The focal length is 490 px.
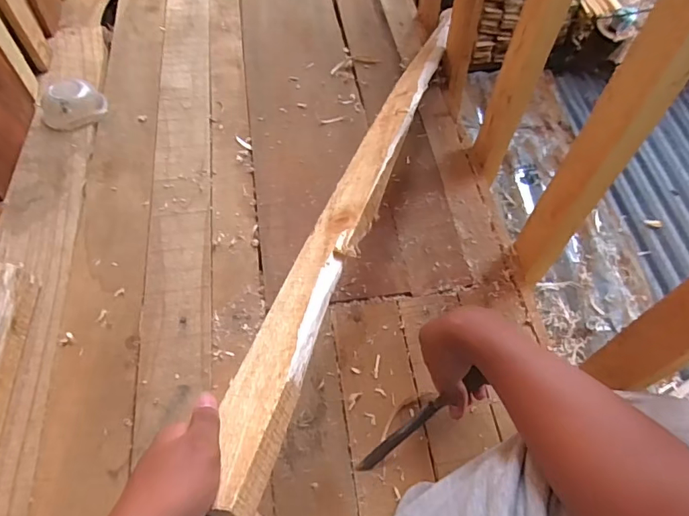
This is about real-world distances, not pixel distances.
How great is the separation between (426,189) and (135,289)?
0.439m

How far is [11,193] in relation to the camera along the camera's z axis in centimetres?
71.5

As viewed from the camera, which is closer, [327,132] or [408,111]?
[408,111]

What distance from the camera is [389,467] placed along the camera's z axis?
53.6 centimetres

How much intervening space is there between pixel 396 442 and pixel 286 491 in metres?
0.130

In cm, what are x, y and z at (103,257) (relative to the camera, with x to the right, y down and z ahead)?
(-32.5, 0.0, 66.4)

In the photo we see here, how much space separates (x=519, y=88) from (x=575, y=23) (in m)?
1.053

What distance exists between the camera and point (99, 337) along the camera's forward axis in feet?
1.969

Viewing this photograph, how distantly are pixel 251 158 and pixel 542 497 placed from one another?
0.610 meters

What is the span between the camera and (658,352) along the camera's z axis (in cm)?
44.0

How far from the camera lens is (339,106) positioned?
2.756 ft

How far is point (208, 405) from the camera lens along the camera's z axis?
38.1 cm

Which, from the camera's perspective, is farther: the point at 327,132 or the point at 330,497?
the point at 327,132

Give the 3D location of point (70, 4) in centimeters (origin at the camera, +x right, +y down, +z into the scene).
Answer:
(-55.5, -51.4, 100.4)

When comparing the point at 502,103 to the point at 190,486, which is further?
the point at 502,103

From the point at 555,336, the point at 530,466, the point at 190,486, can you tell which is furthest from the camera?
the point at 555,336

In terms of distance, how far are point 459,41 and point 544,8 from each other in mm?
252

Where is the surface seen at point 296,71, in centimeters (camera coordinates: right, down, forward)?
(-8.7, -34.2, 89.8)

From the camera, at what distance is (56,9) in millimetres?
971

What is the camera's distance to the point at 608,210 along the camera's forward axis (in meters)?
1.331

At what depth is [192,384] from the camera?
0.576 m

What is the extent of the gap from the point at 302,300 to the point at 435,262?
0.929ft

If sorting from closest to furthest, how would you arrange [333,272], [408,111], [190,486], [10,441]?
1. [190,486]
2. [333,272]
3. [10,441]
4. [408,111]
